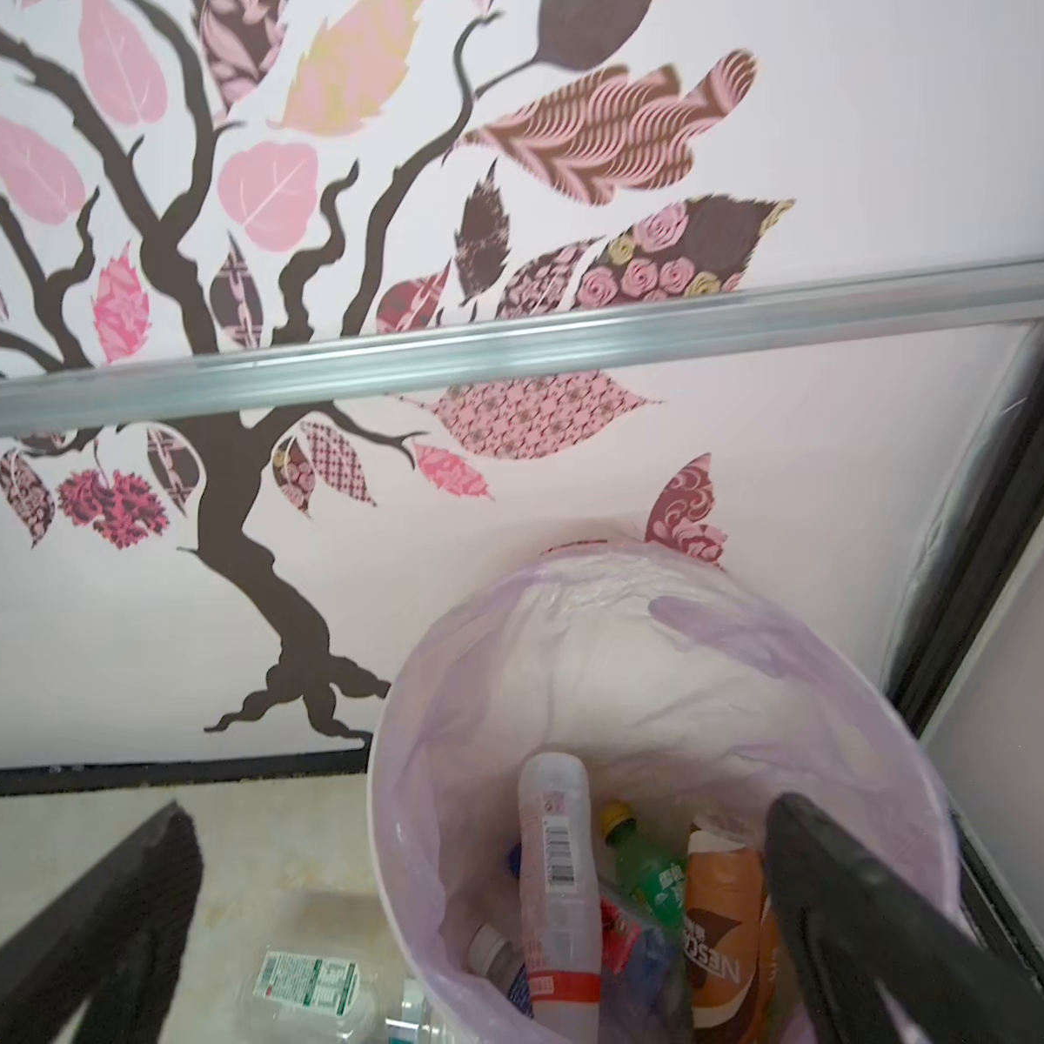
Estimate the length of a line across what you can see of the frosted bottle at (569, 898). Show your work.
Physical size ≈ 5.4 cm
Edges: (520, 900), (598, 897)
Size in pixels = √((598 − 520)² + (900 − 897)²) = 78 px
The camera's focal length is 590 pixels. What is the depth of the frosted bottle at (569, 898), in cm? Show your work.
Depth = focal length × physical size / size in pixels = 590 × 5.4 / 78 = 40.8 cm
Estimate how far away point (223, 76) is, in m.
0.321
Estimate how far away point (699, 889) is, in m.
0.375
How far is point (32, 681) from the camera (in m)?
0.610
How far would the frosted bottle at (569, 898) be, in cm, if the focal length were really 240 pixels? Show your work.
Depth = focal length × physical size / size in pixels = 240 × 5.4 / 78 = 16.6 cm
